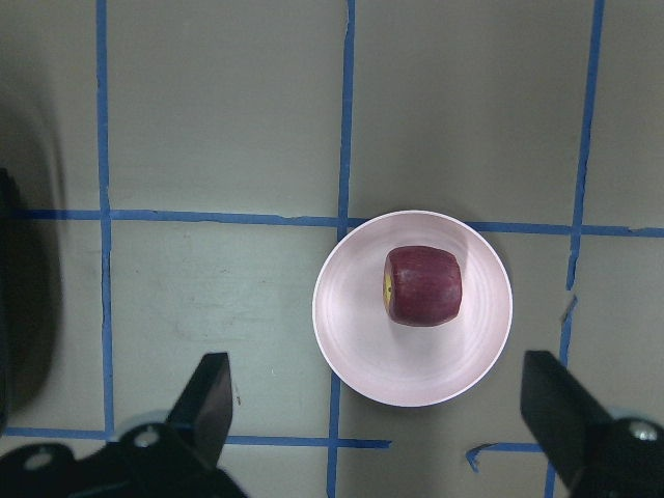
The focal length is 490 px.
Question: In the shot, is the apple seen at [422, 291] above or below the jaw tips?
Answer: The apple seen at [422, 291] appears above the jaw tips in the shot.

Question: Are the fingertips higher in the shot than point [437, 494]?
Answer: Yes.

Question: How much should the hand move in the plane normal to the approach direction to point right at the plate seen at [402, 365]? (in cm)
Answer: Aligning the claw with the plate seen at [402, 365] in the tool frame takes 4.5 cm right and 15.1 cm down.

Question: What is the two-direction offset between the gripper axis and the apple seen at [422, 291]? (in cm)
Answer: Move the gripper 5.3 cm right and 5.1 cm down.

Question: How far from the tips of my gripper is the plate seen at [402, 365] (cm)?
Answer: About 35.5 cm.

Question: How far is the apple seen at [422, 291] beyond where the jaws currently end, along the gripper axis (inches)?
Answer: I'd say 9.9 in.

